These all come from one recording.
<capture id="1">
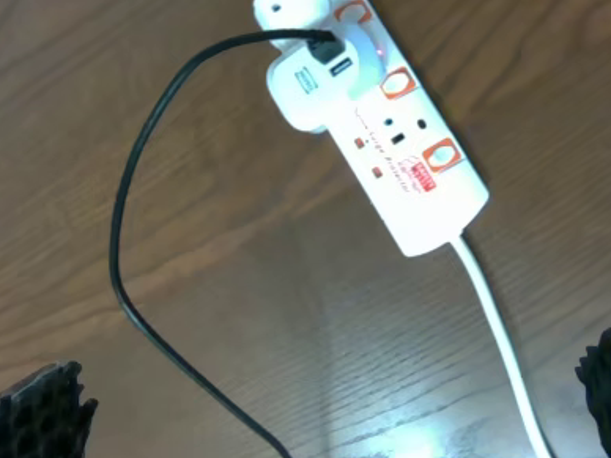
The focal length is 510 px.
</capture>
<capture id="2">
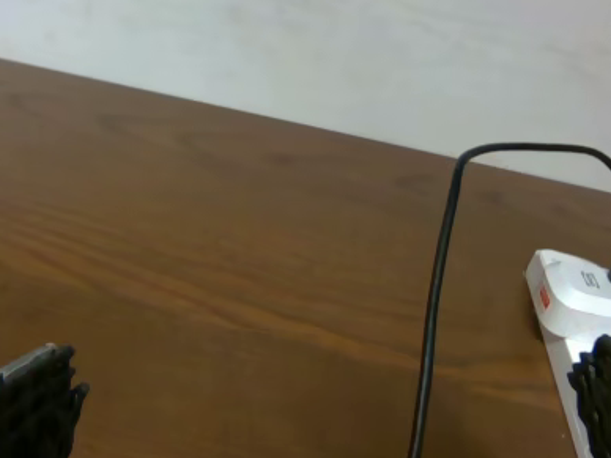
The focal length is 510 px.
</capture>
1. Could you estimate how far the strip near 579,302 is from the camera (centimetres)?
31.4 cm
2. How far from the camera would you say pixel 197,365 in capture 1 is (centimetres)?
39.9 cm
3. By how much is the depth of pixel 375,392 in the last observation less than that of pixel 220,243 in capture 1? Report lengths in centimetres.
8.2 cm
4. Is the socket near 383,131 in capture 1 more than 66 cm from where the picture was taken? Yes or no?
No
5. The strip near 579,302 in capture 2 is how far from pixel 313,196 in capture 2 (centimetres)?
24.6 cm
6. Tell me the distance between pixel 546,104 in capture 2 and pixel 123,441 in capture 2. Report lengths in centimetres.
52.6 cm
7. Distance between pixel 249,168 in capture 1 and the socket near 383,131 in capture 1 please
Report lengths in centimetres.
10.7 cm
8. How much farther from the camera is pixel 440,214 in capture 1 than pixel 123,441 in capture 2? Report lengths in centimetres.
5.5 cm
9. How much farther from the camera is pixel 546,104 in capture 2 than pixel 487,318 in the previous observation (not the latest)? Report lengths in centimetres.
21.7 cm
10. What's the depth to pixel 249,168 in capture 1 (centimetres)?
37.5 cm
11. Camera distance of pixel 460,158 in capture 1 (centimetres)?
31.3 cm
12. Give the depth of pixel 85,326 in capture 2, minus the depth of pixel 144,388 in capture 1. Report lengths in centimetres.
-9.4 cm
